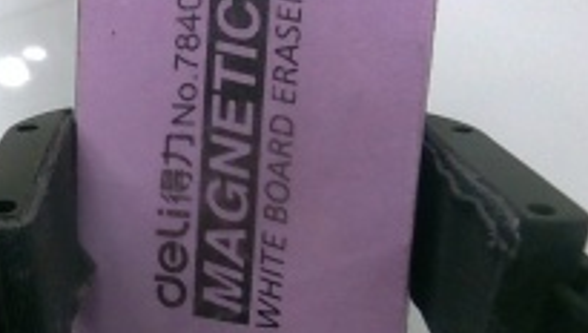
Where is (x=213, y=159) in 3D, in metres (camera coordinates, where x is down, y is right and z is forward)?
(-0.001, -0.012, 0.094)

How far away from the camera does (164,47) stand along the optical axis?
9.4cm

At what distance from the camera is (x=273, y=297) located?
9.5 cm

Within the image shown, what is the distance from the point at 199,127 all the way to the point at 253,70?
12mm

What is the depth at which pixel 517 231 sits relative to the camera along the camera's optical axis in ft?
0.26

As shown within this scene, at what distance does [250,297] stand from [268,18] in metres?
0.04

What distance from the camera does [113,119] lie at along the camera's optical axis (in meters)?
0.10

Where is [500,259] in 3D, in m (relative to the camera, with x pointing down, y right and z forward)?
(0.012, 0.025, 0.082)

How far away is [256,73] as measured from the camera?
93 millimetres

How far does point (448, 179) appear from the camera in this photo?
0.309 ft

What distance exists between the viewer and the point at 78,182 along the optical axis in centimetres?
9.7

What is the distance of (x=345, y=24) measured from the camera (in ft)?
0.30

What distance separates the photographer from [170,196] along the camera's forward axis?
95 millimetres

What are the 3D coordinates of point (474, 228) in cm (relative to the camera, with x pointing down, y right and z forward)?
(0.8, 2.4, 8.7)

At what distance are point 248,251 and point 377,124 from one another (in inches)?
1.05

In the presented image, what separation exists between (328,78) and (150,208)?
1.30 inches

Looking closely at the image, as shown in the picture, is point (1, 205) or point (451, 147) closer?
point (1, 205)

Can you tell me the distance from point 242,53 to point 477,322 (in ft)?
0.16

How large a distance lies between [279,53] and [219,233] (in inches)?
1.12
